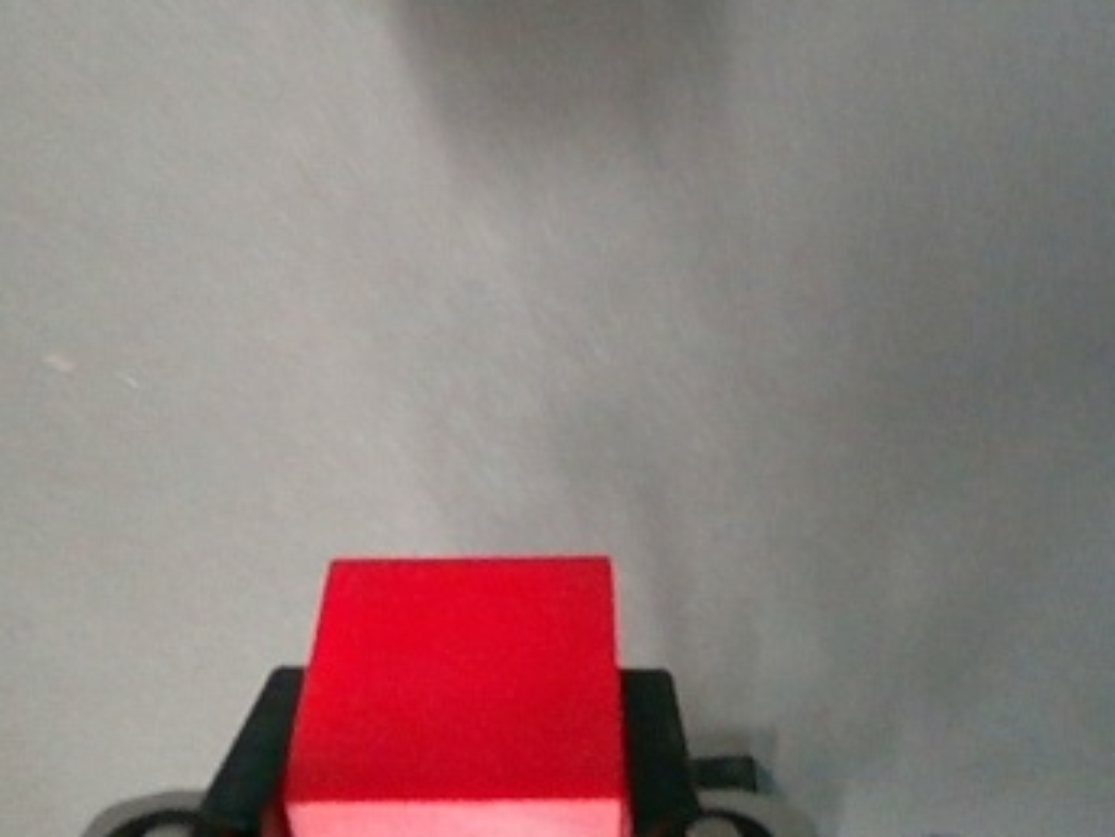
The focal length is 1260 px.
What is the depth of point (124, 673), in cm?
29.0
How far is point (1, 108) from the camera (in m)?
0.205
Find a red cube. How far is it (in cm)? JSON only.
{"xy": [457, 767], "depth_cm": 12.9}
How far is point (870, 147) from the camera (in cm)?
21.3
